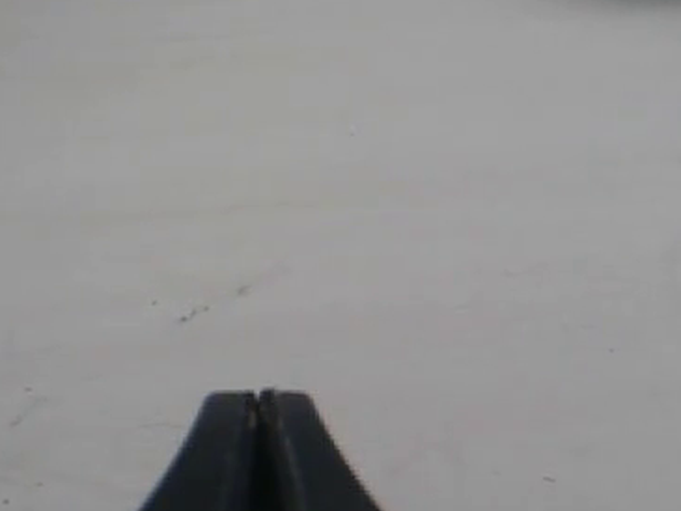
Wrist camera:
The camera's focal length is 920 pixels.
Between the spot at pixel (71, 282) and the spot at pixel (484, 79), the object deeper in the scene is the spot at pixel (484, 79).
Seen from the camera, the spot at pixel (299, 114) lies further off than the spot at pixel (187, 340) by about 0.134 m.
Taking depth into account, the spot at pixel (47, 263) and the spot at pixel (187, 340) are 0.085 m apart.
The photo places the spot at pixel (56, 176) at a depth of 0.458 m.
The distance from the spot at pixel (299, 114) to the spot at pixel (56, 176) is 0.135 m.
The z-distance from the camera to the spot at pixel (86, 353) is 0.362 m.
